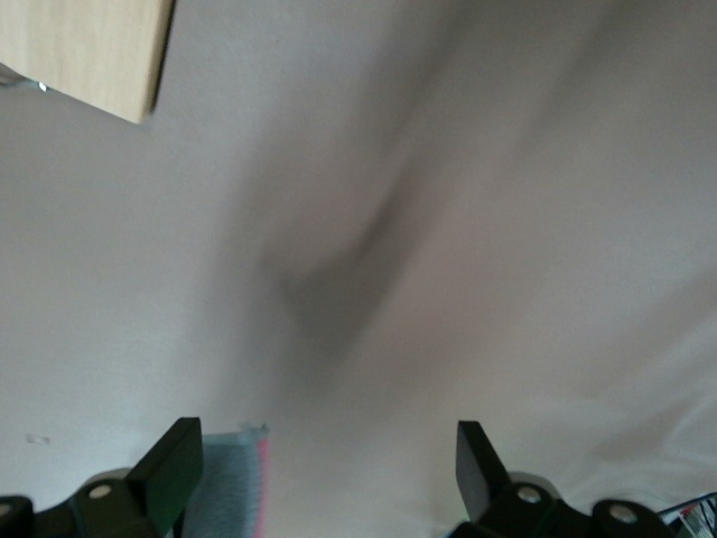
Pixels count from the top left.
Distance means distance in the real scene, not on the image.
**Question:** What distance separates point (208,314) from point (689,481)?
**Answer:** 26.7 inches.

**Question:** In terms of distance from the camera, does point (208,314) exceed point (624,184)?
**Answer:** Yes.

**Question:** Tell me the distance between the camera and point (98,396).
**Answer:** 20.5 inches.

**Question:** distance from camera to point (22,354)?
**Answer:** 19.0 inches.

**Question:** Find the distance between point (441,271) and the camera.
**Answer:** 15.5 inches.

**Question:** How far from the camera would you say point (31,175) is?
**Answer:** 13.7 inches.

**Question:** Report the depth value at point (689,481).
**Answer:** 23.5 inches.

